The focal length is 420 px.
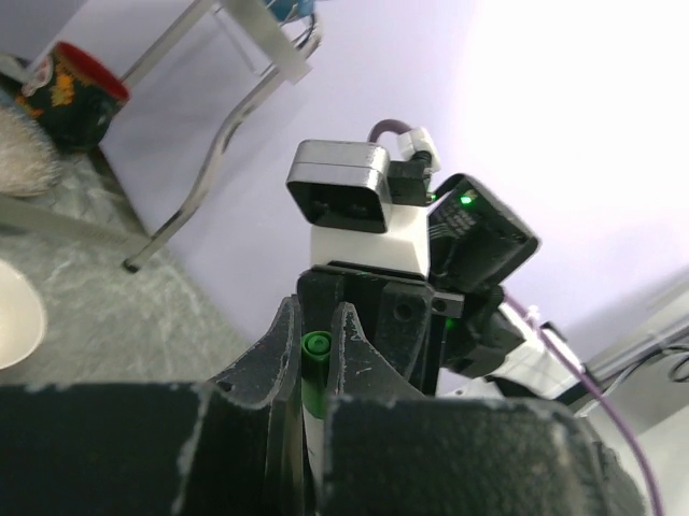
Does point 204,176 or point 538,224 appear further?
point 538,224

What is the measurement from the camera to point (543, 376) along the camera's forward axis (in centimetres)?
42.7

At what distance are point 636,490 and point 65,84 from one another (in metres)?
1.08

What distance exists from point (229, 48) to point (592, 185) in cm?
62.8

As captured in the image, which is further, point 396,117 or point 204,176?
point 396,117

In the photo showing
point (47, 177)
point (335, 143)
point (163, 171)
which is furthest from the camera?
point (163, 171)

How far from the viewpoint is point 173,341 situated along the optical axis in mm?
573

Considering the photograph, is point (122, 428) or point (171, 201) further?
point (171, 201)

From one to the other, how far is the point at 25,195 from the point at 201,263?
0.34m

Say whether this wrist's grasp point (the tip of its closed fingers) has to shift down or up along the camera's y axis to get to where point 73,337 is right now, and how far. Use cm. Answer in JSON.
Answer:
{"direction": "down", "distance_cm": 6.4}

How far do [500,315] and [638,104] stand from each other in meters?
0.54

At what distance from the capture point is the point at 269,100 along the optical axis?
692 millimetres

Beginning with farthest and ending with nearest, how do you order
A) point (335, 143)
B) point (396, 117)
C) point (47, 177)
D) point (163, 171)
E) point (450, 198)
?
point (163, 171)
point (396, 117)
point (47, 177)
point (450, 198)
point (335, 143)

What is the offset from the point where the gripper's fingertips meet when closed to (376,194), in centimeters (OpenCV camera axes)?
(1.9, -4.5, 2.1)

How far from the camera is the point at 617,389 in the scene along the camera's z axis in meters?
0.79

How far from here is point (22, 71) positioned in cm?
61.9

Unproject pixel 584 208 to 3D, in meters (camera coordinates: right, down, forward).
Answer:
(0.391, -0.086, 0.678)

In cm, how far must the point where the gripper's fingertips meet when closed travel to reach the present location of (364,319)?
4.9

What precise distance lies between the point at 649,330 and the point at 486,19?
22.04 inches

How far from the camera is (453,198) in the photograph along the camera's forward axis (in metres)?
0.25

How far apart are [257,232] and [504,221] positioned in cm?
55.1

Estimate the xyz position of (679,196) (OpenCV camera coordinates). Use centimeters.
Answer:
(53.3, -10.3, 66.0)

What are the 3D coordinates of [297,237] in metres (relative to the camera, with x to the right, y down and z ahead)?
(-0.078, -0.041, 0.729)

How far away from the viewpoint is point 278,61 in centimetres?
45.7

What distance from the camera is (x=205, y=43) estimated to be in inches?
27.10

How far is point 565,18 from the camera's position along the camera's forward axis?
627 mm

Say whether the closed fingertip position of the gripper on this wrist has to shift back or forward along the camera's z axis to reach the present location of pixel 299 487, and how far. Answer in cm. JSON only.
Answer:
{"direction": "back", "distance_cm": 7.2}
